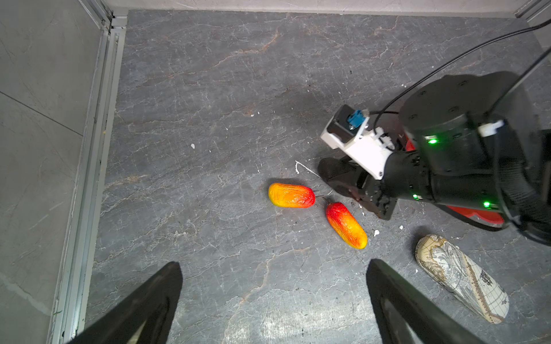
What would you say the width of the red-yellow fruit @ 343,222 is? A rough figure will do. 0.04 meters.
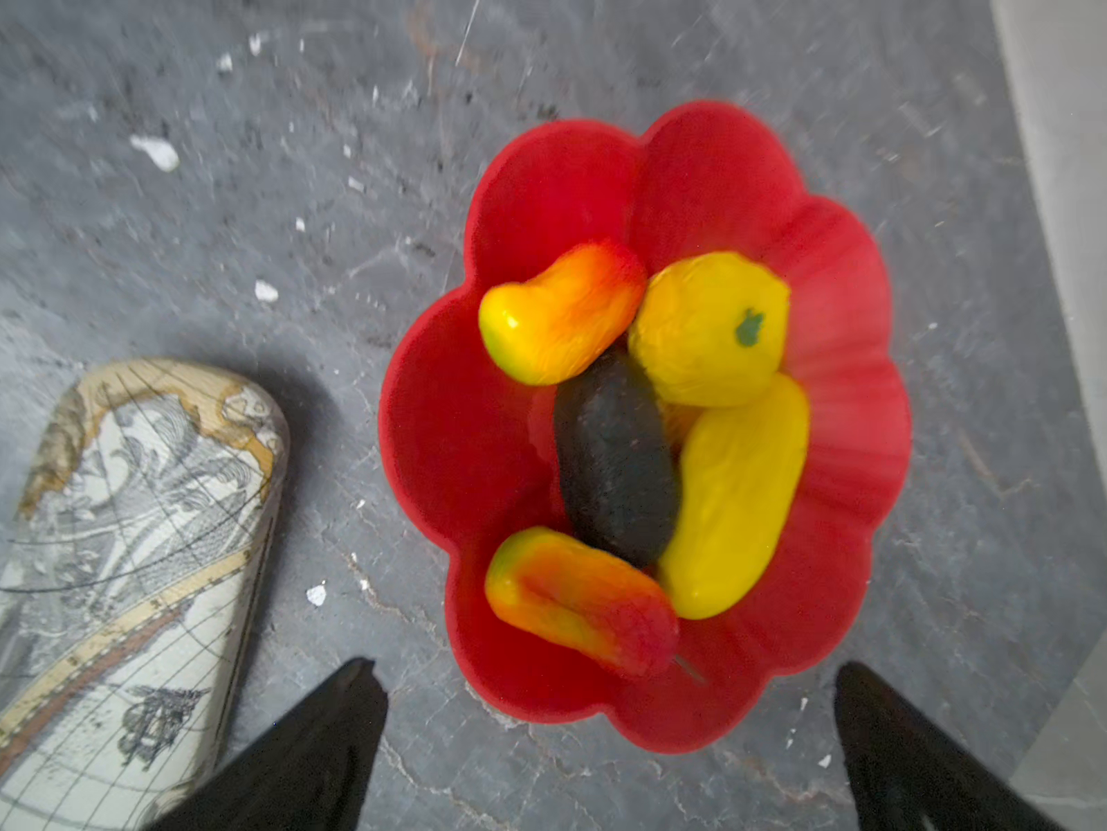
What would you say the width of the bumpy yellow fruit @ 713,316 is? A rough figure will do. 0.06 meters.
